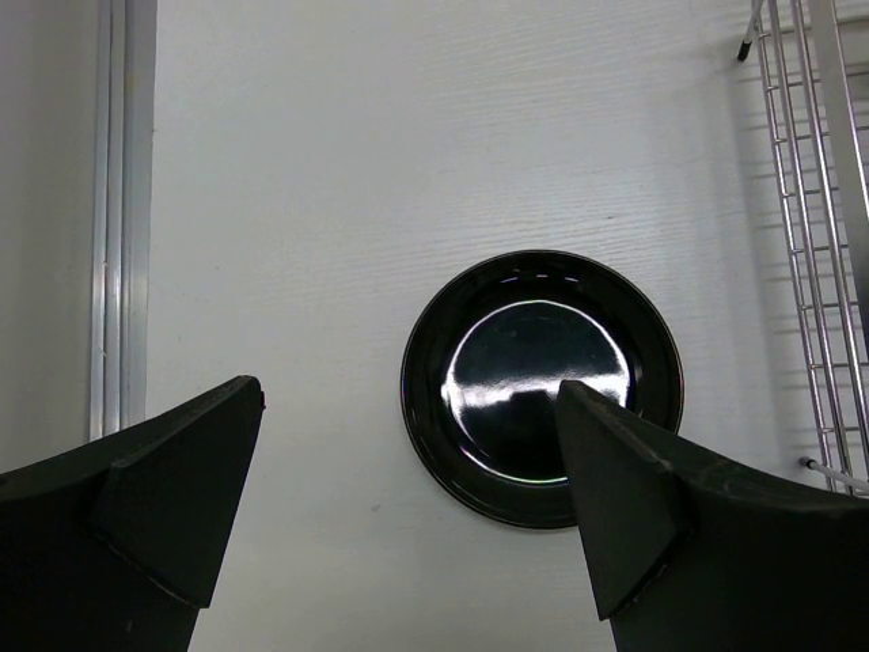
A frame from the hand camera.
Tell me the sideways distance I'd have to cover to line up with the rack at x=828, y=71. right 0.157 m
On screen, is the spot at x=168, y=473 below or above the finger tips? below
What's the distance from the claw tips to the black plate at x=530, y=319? approx. 0.171 m
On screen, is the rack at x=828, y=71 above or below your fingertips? above
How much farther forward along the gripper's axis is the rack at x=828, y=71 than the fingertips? approx. 0.122 m
